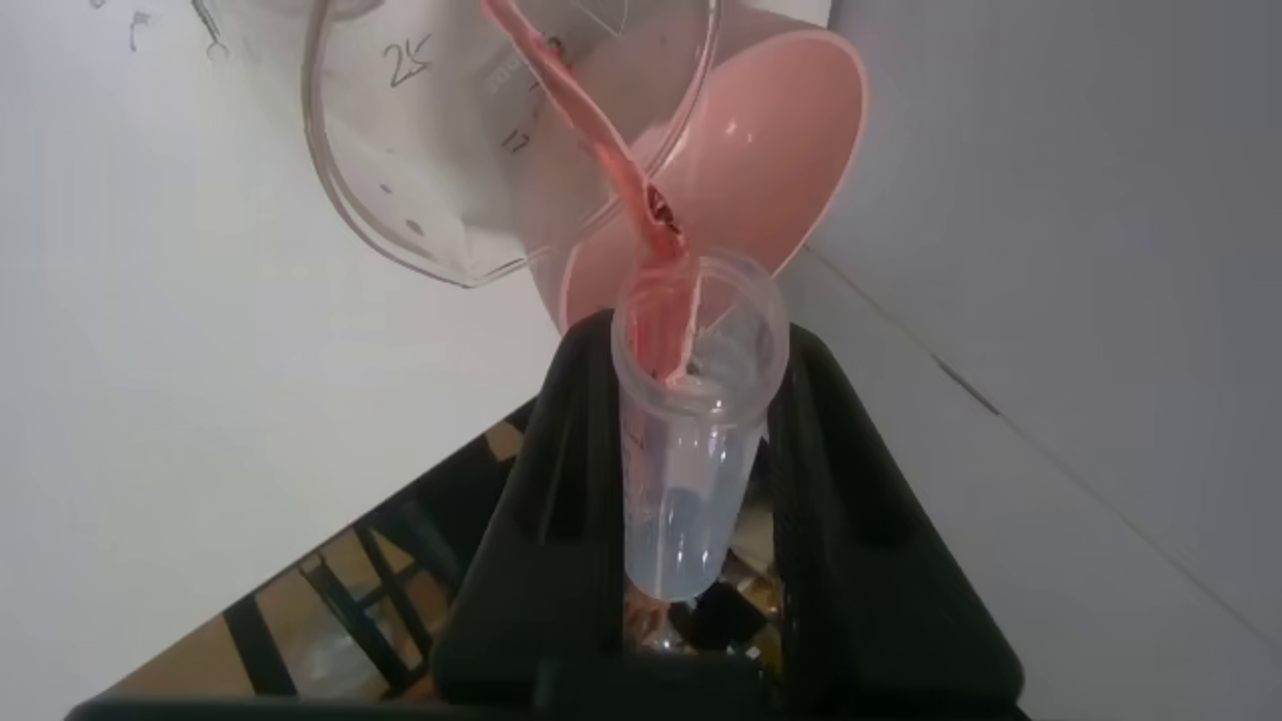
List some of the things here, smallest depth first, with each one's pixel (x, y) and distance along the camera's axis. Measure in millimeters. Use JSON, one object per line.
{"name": "clear plastic beaker", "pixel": [431, 137], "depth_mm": 227}
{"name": "pink cup", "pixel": [772, 135], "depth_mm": 282}

